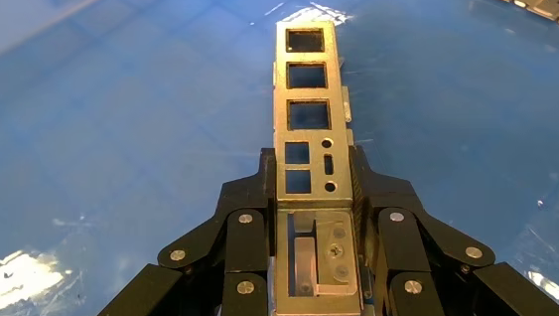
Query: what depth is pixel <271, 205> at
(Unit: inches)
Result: 5.3 inches, roughly.
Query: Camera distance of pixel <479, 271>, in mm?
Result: 99 millimetres, roughly.
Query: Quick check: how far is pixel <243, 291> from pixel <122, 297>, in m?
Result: Close to 0.026 metres.
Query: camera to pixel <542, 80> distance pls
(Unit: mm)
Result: Its depth is about 206 millimetres.
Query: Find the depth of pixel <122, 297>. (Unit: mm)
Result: Roughly 93 millimetres.
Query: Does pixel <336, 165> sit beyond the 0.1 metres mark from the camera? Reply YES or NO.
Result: YES
